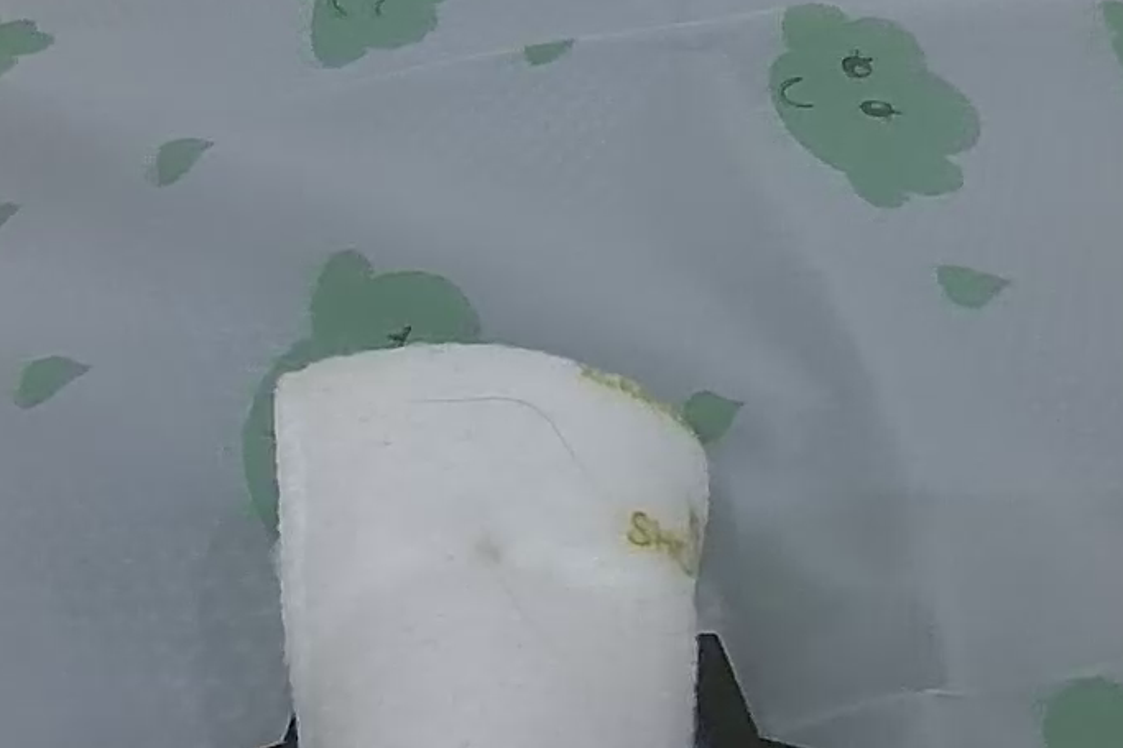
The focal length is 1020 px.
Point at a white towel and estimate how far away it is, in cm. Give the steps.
Pixel: (494, 523)
Opposite edges: (298, 720), (691, 720)
Span in the image = 691 - 298 = 393 px
True span ~ 3.8 cm
Depth = focal length * true span / span in the image = 1020 * 3.8 / 393 = 9.9 cm
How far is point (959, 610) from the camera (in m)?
0.122
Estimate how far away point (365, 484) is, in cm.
10.7
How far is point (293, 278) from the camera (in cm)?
18.2
